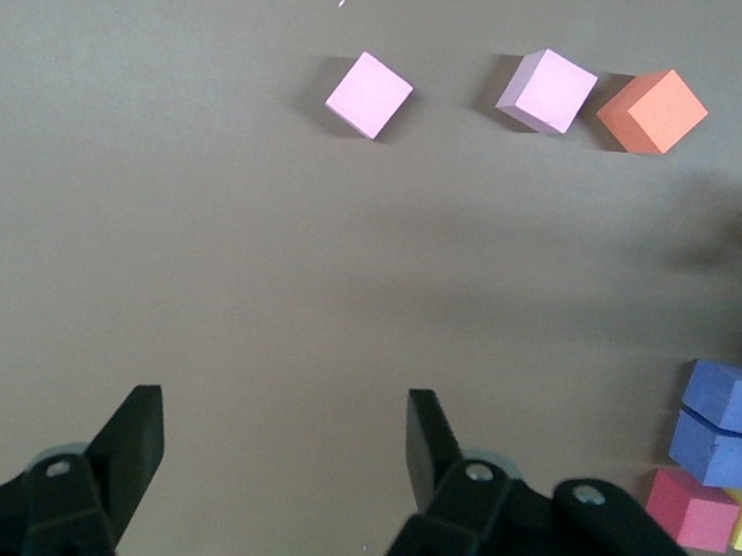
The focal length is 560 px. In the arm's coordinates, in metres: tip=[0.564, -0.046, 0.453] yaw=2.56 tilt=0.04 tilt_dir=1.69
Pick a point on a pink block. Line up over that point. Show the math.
Pink block: at (369, 95)
Where the gripper would land: (299, 225)
Offset right in the image ≈ 0.071 m
Offset up in the image ≈ 0.135 m
Image right, in the arm's axes = (cos(yaw), sin(yaw)) = (cos(2.56), sin(2.56)) = (-0.836, 0.549)
Image up, in the arm's axes = (-sin(yaw), cos(yaw)) = (-0.549, -0.836)
Move = offset right × image right + offset up × image up = 0.071 × (-0.836, 0.549) + 0.135 × (-0.549, -0.836) = (-0.133, -0.074) m
Target = tip + move = (0.564, -0.046) + (-0.133, -0.074) = (0.431, -0.120) m
Distance to move = √((-0.133)² + (-0.074)²) = 0.152 m
Lined up already (within 0.02 m)? 0.152 ≥ 0.02, so no
